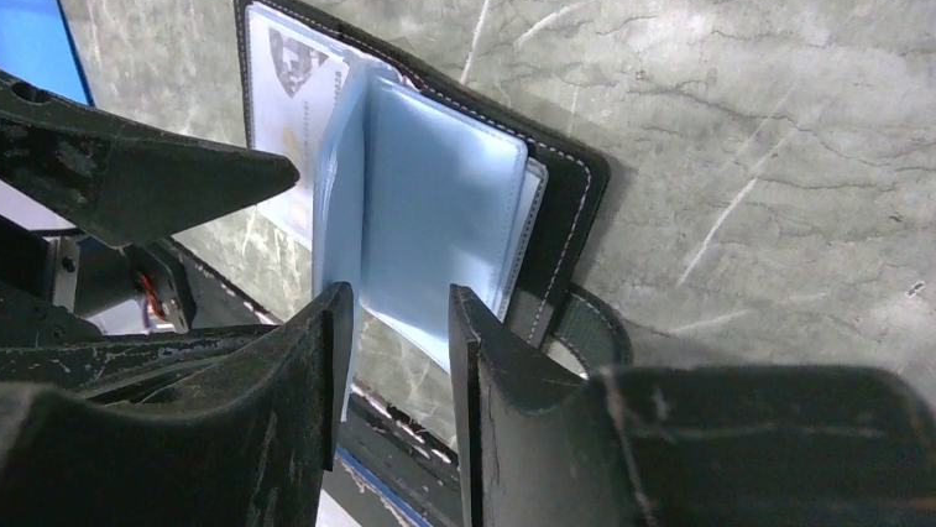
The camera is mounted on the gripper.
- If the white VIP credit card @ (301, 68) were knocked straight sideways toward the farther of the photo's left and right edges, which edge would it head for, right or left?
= right
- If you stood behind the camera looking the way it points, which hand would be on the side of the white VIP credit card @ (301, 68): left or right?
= left
